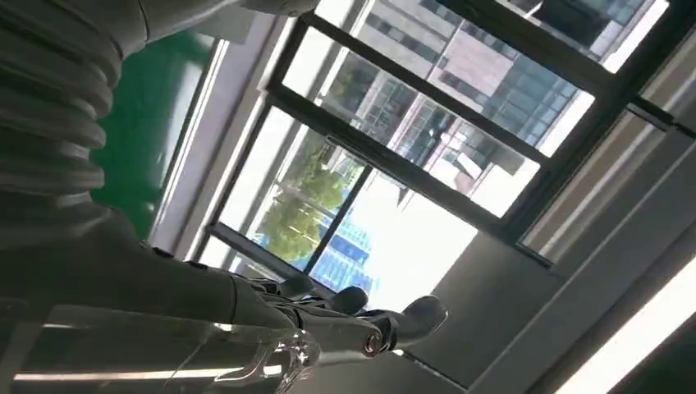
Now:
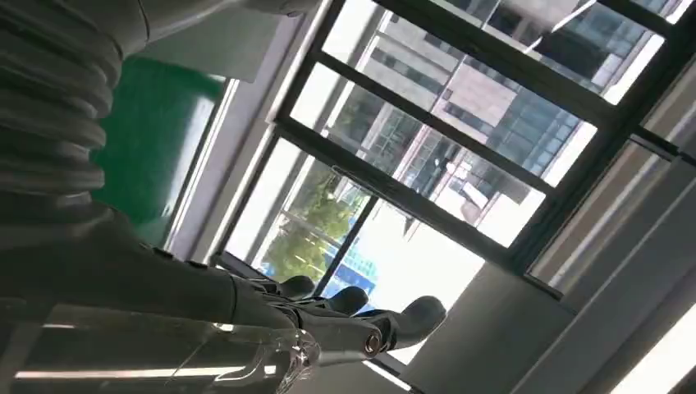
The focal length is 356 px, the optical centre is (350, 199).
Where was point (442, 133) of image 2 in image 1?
[438, 102]
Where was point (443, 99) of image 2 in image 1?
[439, 68]
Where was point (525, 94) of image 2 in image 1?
[522, 63]
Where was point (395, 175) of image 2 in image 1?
[389, 145]
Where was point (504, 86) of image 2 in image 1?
[501, 54]
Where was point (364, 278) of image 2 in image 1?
[358, 249]
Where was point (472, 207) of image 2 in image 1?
[465, 177]
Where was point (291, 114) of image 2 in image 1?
[283, 81]
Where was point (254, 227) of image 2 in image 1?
[248, 198]
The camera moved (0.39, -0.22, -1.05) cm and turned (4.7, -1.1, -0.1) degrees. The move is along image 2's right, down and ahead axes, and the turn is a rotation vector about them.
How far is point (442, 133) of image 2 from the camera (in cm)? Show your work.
Match in image 1: (438, 102)
Lens distortion: small
Without the rotation = (438, 102) rotated by (-4.7, 1.1, 0.1) degrees = (444, 133)
Shift in x = 444 - 442 = 2 px, too small to triangulate
Depth: about 226.5 cm
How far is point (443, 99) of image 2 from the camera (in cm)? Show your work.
Match in image 1: (439, 68)
Lens distortion: small
Without the rotation = (439, 68) rotated by (-4.7, 1.1, 0.1) degrees = (444, 100)
Shift in x = 444 - 443 = 1 px, too small to triangulate
Depth: about 227.1 cm
